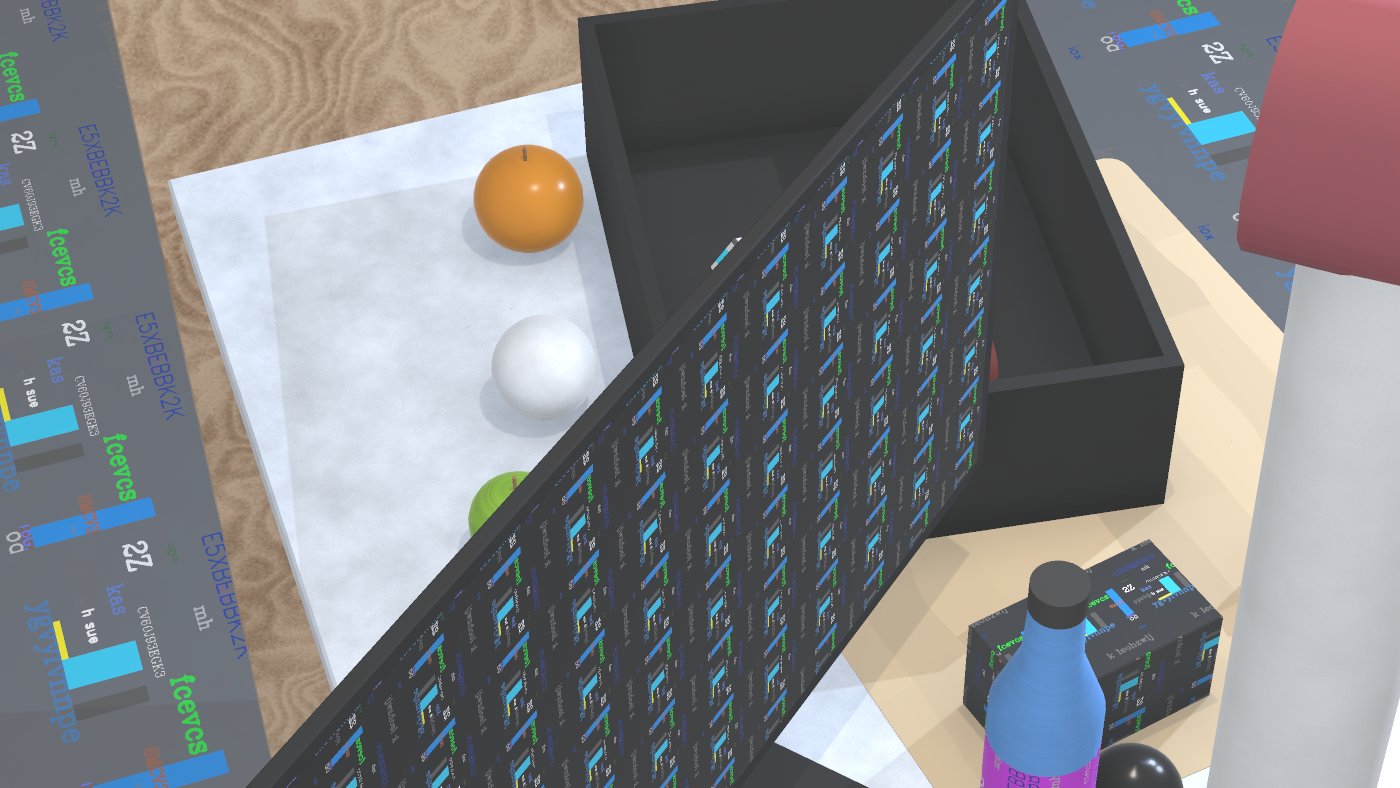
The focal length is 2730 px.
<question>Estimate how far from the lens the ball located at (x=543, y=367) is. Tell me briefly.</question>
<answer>It's about 1.70 meters away.</answer>
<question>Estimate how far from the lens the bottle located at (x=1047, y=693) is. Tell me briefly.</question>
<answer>It's about 1.37 meters away.</answer>
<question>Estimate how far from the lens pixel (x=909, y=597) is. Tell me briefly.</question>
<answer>It's about 1.63 meters away.</answer>
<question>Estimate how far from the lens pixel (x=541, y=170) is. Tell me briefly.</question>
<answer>It's about 1.81 meters away.</answer>
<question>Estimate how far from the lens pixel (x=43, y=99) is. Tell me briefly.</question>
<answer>It's about 3.39 meters away.</answer>
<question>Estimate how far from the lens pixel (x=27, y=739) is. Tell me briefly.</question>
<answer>It's about 2.69 meters away.</answer>
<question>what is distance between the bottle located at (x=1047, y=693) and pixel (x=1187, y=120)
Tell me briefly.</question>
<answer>approx 2.06 meters</answer>
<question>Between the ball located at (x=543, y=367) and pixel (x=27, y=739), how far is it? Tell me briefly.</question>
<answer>Estimated: 1.20 meters.</answer>
